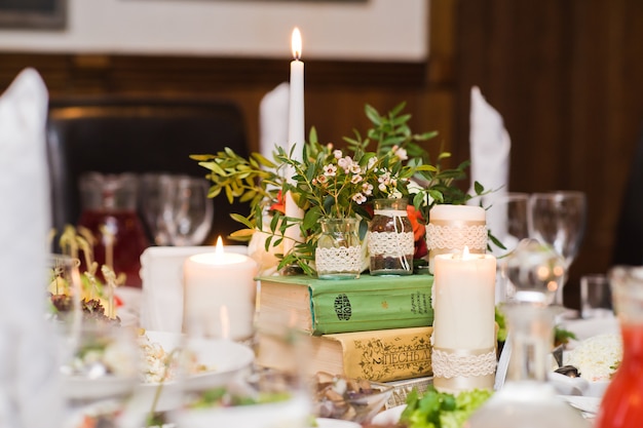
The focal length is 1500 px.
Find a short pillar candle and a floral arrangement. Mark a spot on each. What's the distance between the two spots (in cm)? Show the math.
Short pillar candle: pixel (464, 321), depth ≈ 151.1 cm
Floral arrangement: pixel (336, 185), depth ≈ 161.7 cm
Difference in the image plane ≈ 19.0 cm
Depth difference = 161.7 − 151.1 = 10.6 cm
Total distance = √(difference in the image plane² + depth difference²) = √(19.0² + 10.6²) = 21.8 cm
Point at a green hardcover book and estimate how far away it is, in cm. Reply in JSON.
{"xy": [345, 302], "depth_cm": 157.1}
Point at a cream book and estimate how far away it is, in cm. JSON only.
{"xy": [360, 353], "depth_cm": 155.7}
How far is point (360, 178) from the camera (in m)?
1.608
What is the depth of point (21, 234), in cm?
127.5
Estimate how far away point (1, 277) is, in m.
1.263
